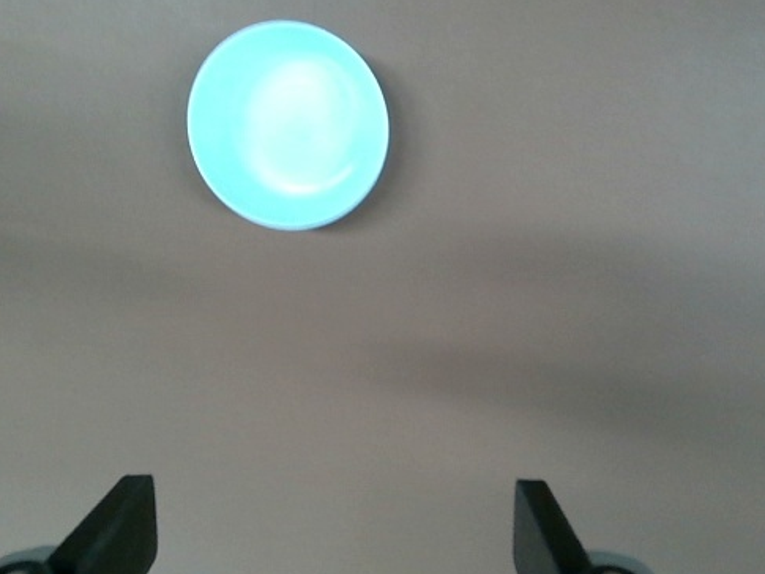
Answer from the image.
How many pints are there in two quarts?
There are four pints in two quarts.
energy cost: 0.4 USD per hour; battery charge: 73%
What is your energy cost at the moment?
My energy cost is 0.4 USD per hour.
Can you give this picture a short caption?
A light turquoise round dish sits on a plain grey surface beyond two dark gripper fingers.
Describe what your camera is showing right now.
I see a shiny, pale turquoise round dish on a bare greyish surface, with the dark tips of my two gripper fingers at the bottom of the view.
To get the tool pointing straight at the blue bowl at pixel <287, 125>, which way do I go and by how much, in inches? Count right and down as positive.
[-1.9, -5.0]
